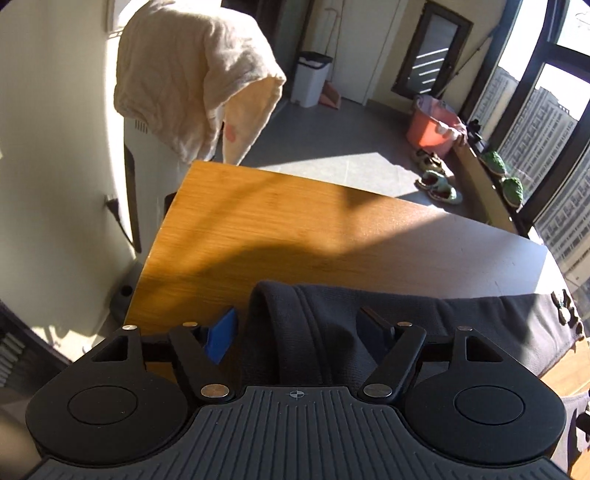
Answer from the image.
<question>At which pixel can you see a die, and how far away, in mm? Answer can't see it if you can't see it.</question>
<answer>can't see it</answer>
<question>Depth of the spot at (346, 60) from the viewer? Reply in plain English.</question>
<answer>I'd say 1898 mm.</answer>
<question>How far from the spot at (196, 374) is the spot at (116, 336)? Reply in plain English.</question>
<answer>Straight line: 40 mm.</answer>
